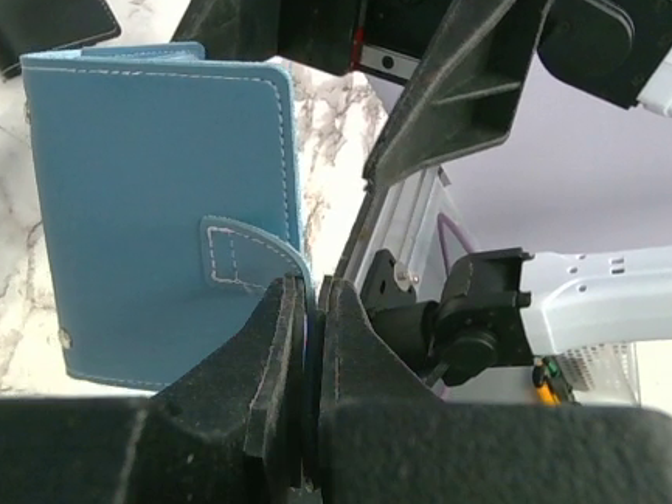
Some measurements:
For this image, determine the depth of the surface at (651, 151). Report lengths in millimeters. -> Roughly 664 millimeters.
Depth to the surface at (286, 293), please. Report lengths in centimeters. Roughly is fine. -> Roughly 13 centimeters.
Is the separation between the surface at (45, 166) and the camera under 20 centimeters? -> Yes.
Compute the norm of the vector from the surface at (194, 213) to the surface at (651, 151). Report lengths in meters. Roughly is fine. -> Roughly 0.65 meters.
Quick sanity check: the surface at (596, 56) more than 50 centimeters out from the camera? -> No.
